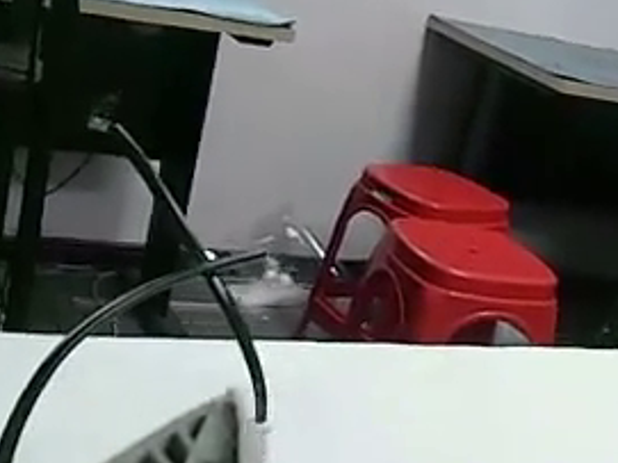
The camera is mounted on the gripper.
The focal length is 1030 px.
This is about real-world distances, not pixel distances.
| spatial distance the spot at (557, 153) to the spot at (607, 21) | 0.26 m. |
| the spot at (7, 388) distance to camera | 0.38 m. |
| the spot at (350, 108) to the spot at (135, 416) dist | 1.31 m. |
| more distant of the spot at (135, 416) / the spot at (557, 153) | The spot at (557, 153). |
